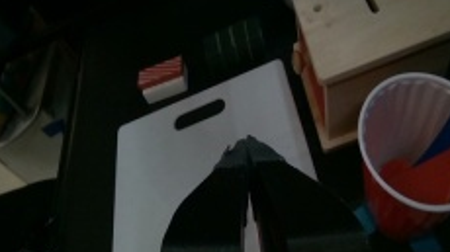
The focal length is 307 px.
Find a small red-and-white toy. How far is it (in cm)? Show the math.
Location: (161, 77)
Edge pixels: (140, 89), (185, 72)
Apparent span = √((185 - 140)² + (89 - 72)²) = 48 px
Physical span ≈ 7.3 cm
Depth = focal length × physical span / apparent span = 307 × 7.3 / 48 = 46.7 cm
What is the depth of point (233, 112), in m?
0.438
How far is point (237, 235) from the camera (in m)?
0.075
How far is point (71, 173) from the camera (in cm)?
47.6
